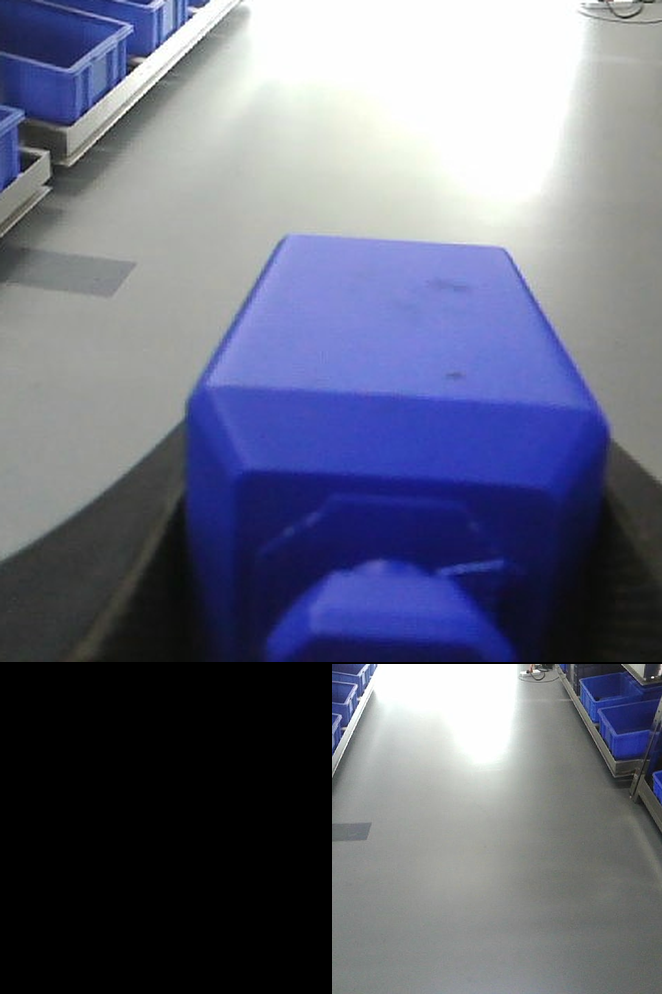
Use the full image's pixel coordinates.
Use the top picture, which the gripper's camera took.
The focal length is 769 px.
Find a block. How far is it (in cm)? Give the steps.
Location: (392, 367)
Endpoints: (186, 448), (607, 448)
Apparent span = 607 − 186 = 421 px
Real span ≈ 4.7 cm
Depth = focal length × real span / apparent span = 769 × 4.7 / 421 = 8.6 cm
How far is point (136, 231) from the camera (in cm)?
196.5
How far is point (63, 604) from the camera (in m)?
0.072
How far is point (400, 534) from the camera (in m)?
0.078
